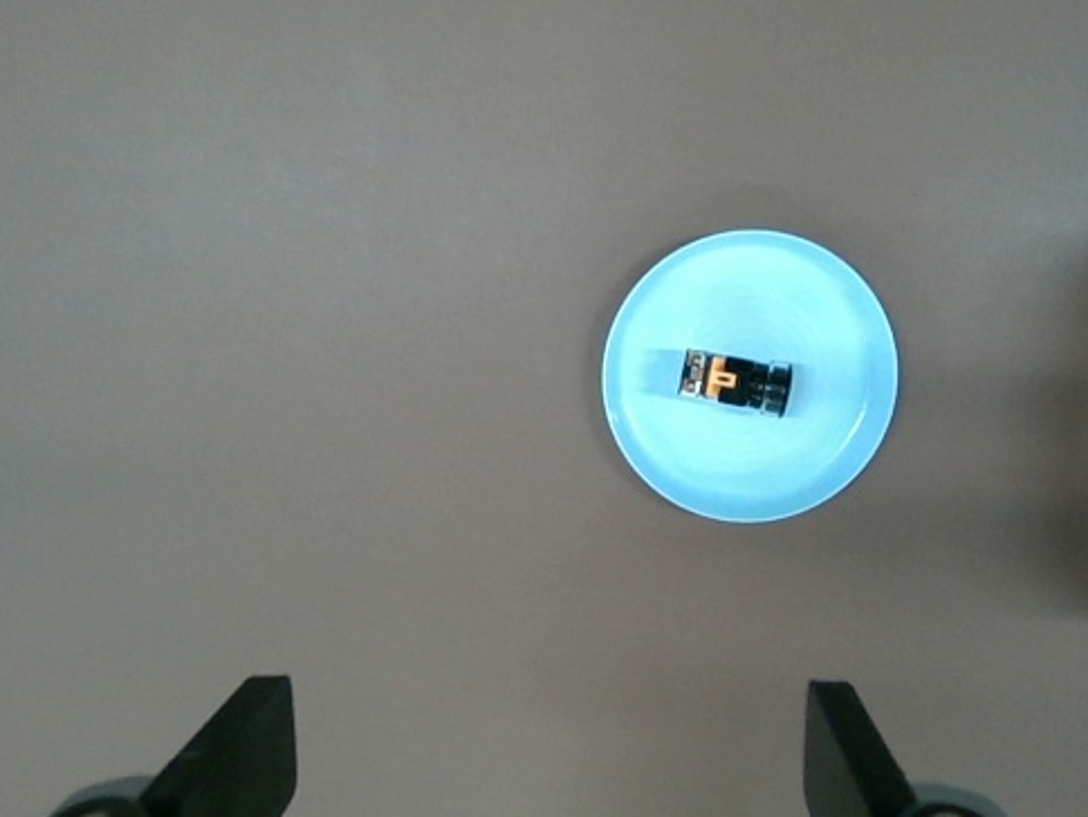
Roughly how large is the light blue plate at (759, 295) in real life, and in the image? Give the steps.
Actual size ≈ 18.6 cm
Edges: (602, 377), (896, 377)
Size in the image = 896 − 602 = 294 px
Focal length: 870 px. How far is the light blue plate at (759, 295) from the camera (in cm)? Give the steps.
Depth = focal length × actual size ÷ size in the image = 870 × 18.6 ÷ 294 = 55.0 cm
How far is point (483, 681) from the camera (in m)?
0.607
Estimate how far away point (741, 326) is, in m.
0.562
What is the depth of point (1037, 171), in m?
0.546
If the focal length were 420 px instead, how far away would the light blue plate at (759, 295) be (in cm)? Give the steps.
Depth = focal length × actual size ÷ size in the image = 420 × 18.6 ÷ 294 = 26.6 cm
